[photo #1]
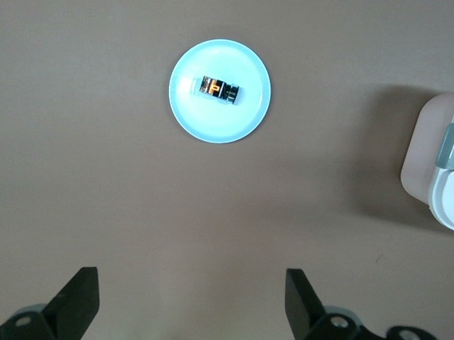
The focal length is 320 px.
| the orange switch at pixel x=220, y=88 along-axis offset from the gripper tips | 0.41 m |
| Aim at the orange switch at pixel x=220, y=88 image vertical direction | Up |
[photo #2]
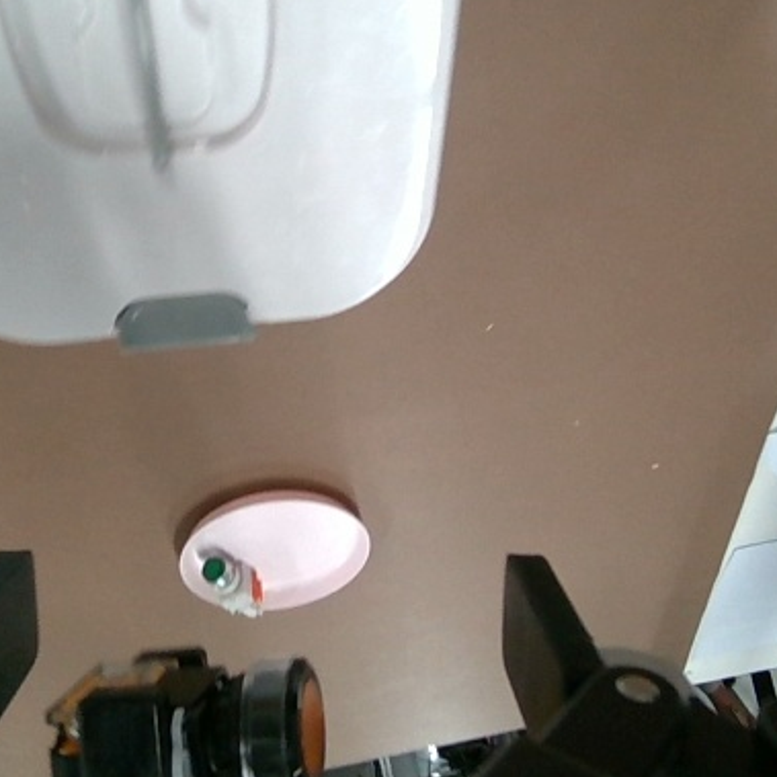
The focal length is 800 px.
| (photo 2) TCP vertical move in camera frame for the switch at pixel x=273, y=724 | Down |
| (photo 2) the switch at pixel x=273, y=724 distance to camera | 0.28 m |
